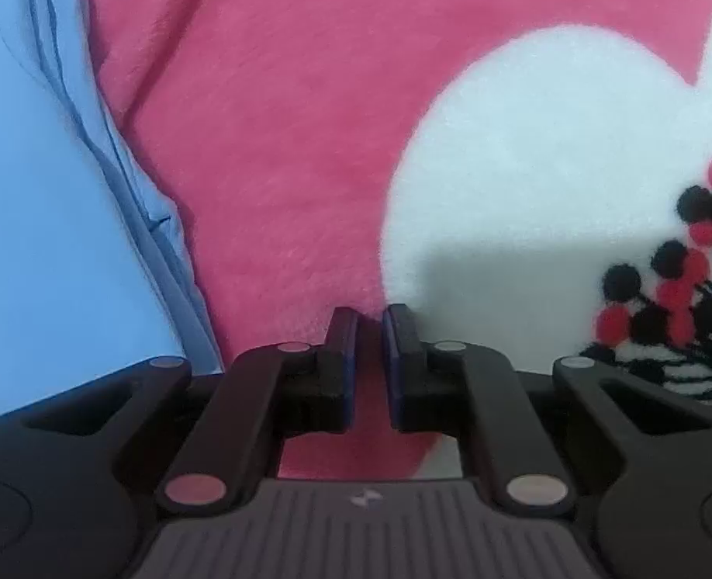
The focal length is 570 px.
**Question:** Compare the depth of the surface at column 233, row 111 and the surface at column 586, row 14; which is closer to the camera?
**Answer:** surface at column 586, row 14

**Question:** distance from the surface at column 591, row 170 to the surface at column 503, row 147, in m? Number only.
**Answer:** 0.020

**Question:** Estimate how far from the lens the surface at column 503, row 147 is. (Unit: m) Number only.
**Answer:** 0.119

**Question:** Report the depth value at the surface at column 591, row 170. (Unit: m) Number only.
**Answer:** 0.113

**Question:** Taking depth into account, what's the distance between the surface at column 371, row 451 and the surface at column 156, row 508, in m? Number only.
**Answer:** 0.076

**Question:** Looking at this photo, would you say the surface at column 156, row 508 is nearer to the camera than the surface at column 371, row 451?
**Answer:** Yes.

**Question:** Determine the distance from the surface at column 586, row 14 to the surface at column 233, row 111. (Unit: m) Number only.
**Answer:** 0.091

